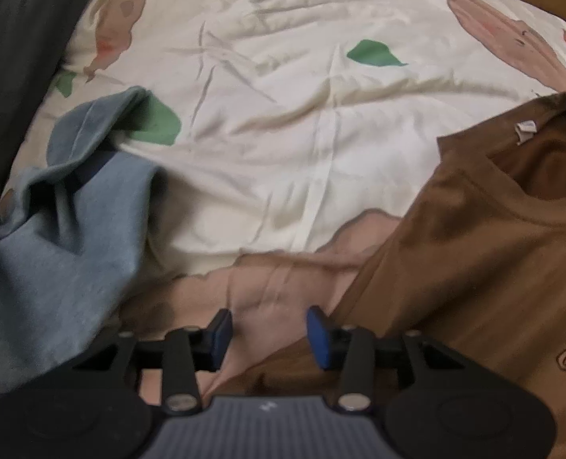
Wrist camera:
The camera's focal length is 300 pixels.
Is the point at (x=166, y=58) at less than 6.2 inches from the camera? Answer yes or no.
no
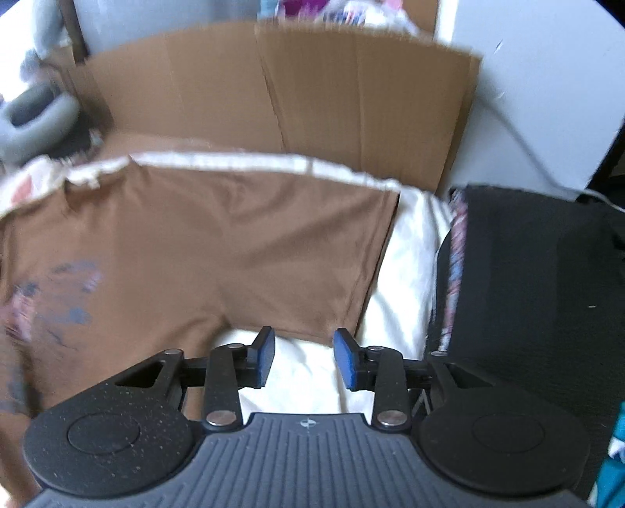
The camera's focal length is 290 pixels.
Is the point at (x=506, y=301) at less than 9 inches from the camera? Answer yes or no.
yes
